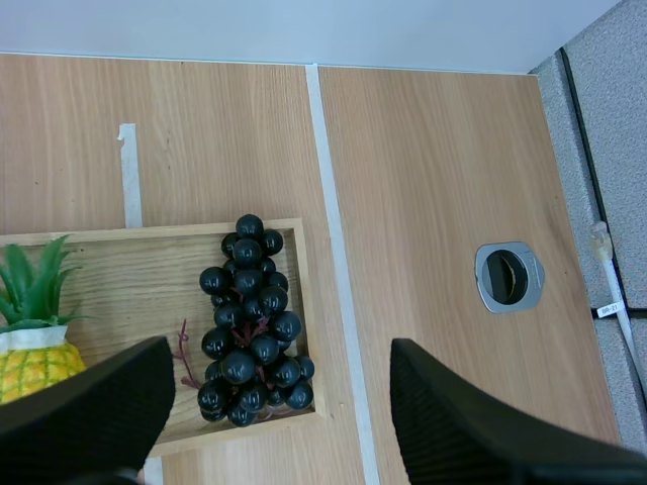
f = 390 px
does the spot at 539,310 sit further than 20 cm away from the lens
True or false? true
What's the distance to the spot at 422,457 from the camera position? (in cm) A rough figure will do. 9
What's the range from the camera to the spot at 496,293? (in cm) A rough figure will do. 39
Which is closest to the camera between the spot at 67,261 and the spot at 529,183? spot at 67,261
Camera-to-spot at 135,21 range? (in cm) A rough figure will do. 29
